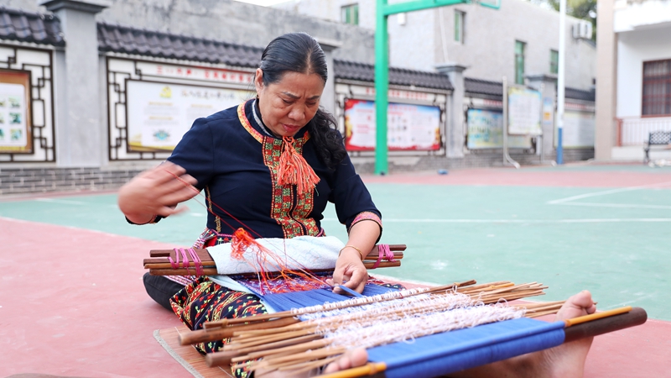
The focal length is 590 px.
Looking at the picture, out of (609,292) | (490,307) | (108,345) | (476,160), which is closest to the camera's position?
(490,307)

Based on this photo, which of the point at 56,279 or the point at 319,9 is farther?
the point at 319,9

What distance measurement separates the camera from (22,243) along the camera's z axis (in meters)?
4.14

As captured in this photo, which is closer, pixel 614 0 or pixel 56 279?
pixel 56 279

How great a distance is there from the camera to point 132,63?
9.41 meters

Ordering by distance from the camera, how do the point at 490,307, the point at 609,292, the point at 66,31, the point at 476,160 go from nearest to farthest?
the point at 490,307 < the point at 609,292 < the point at 66,31 < the point at 476,160

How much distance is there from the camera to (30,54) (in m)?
8.35

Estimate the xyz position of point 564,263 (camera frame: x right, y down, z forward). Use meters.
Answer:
(1.23, 0.40, 3.18)

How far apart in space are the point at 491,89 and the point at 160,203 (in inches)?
646

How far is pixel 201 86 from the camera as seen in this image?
1038 centimetres

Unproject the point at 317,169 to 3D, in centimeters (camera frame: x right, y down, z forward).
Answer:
(-6, -7, 208)

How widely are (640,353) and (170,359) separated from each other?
146 cm

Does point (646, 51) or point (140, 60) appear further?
point (646, 51)

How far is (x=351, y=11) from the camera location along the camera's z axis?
1919cm

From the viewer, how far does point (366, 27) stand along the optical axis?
18.6 metres

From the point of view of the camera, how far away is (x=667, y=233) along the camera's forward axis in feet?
13.7

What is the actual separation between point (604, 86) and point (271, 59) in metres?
18.1

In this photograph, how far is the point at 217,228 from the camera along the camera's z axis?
2037mm

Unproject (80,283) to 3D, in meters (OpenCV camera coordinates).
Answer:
(-1.24, 0.46, 2.88)

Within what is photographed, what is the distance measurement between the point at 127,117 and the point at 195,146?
26.6ft

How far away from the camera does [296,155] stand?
198 centimetres

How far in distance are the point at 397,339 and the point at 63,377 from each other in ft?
3.13

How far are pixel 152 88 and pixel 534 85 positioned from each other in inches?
501
